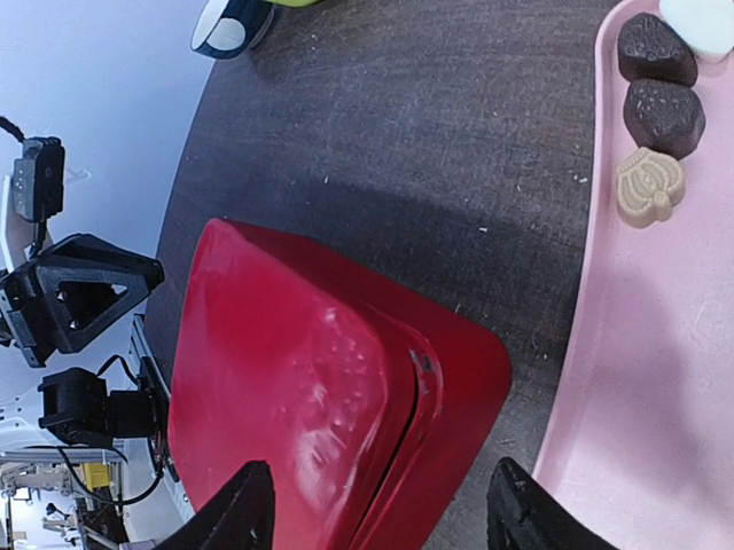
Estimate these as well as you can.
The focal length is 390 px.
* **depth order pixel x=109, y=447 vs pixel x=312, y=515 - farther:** Pixel x=109, y=447.
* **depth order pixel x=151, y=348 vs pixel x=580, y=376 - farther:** Pixel x=151, y=348.
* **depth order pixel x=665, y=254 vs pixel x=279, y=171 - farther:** Pixel x=279, y=171.
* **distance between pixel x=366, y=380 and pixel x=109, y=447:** 0.443 metres.
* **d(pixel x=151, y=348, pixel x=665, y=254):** 0.581 metres.
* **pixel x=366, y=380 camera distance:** 0.108 metres.
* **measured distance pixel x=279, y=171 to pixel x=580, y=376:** 0.252 metres.
